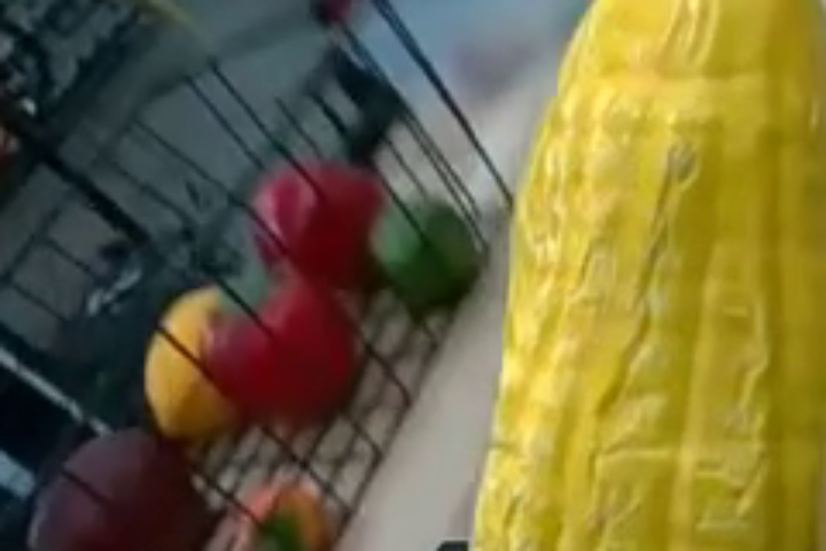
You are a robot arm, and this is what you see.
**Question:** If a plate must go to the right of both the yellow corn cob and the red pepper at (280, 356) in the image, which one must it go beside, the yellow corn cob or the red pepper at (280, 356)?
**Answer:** The yellow corn cob.

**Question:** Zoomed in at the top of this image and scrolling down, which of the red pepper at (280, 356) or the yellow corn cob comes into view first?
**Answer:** The red pepper.

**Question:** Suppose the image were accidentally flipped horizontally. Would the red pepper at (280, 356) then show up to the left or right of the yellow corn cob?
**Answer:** Right.

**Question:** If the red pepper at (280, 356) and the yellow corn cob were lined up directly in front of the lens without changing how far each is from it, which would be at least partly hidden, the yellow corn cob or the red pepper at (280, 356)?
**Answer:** The red pepper.

